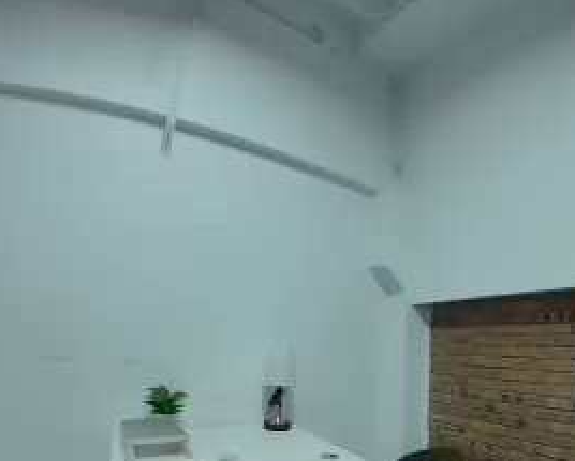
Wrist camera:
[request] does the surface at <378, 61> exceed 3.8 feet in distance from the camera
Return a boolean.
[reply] True
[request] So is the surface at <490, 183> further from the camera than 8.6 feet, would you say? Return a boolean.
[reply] False
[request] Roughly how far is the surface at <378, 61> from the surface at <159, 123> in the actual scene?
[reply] Approximately 5.5 feet
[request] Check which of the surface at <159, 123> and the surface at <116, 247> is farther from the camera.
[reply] The surface at <159, 123>
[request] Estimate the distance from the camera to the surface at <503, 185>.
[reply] Approximately 5.1 feet
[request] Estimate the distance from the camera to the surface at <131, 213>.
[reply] Approximately 4.7 feet
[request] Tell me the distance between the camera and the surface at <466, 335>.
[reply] Approximately 5.3 feet
